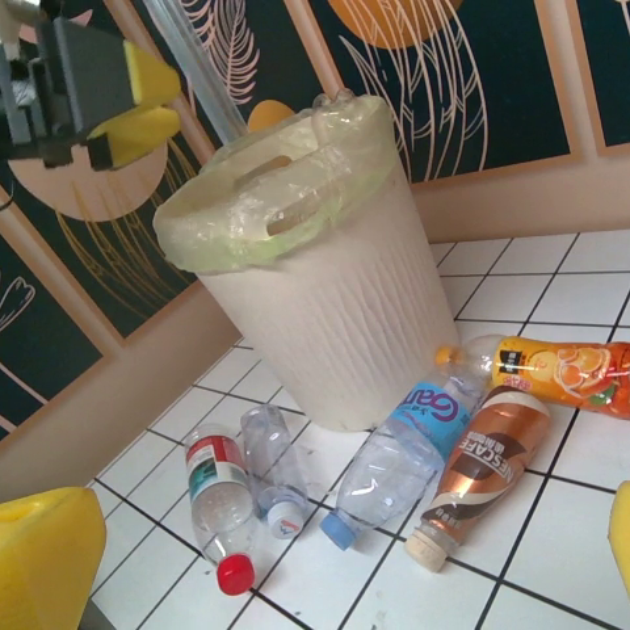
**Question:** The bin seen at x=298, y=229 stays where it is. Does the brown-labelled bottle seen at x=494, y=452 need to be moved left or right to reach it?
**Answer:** left

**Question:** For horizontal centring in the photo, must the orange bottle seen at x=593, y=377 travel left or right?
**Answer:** left

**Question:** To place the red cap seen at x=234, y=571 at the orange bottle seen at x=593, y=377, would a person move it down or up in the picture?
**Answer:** up

